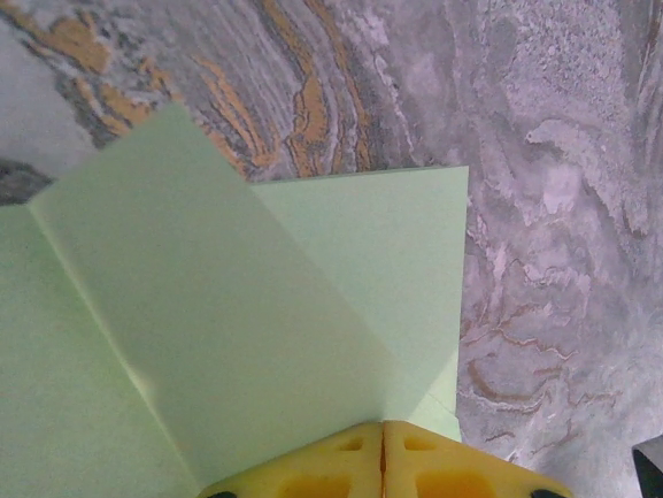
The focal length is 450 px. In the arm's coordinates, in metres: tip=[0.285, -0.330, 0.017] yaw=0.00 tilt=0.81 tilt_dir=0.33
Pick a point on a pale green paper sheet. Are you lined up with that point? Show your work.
Pale green paper sheet: pixel (279, 315)
Where the gripper would land if it went straight down: (371, 441)
Error right in the picture ~ -0.022 m
Error up in the picture ~ 0.033 m
Picture right, in the arm's axes = (cos(yaw), sin(yaw)) = (cos(0.00), sin(0.00)) = (1.000, 0.000)
Picture up, in the arm's axes = (-sin(yaw), cos(yaw)) = (0.000, 1.000)
Move = error right * picture right + error up * picture up = -0.022 * (1.000, 0.000) + 0.033 * (0.000, 1.000) = (-0.022, 0.033) m
Goal = tip + move = (0.285, -0.330) + (-0.022, 0.033) = (0.263, -0.297) m
Length of the move = sqrt((-0.022)**2 + 0.033**2) = 0.040 m
Lined up (within 0.02 m)? 0.040 >= 0.02, so no
